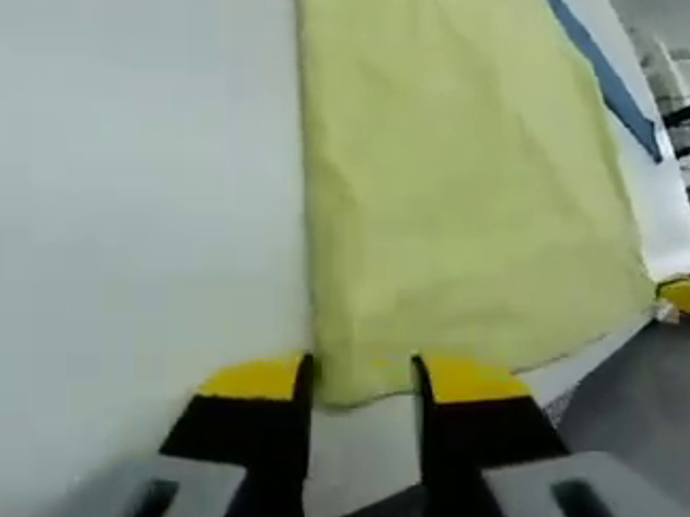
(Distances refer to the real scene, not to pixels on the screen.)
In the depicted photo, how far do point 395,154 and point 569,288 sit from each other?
155mm

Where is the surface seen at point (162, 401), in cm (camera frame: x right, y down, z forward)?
(-4.8, 4.0, 10.9)

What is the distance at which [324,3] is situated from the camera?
0.561 feet

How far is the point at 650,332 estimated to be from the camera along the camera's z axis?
1.176 ft

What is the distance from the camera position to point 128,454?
0.10 m

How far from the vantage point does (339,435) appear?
141 millimetres

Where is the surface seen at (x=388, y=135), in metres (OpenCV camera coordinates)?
(0.018, -0.050, 0.178)

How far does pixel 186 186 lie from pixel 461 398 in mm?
93

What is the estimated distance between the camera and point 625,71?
590 millimetres

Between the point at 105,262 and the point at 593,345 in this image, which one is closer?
the point at 105,262

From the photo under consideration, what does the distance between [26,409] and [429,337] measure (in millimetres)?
137

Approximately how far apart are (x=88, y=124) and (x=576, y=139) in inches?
13.54

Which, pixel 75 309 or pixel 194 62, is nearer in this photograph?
pixel 75 309

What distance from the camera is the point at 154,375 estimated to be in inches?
4.30

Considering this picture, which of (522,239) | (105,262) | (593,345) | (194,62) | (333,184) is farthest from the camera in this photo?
(593,345)

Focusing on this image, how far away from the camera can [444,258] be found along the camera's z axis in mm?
184

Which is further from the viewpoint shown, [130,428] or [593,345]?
[593,345]

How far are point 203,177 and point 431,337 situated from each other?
10.1cm

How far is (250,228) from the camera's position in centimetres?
13.5

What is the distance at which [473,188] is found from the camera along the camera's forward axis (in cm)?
20.9

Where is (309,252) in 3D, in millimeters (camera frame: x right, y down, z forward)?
(-11, -2, 147)

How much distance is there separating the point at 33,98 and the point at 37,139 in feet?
0.04

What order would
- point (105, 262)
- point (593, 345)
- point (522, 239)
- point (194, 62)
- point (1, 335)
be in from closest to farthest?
point (1, 335), point (105, 262), point (194, 62), point (522, 239), point (593, 345)
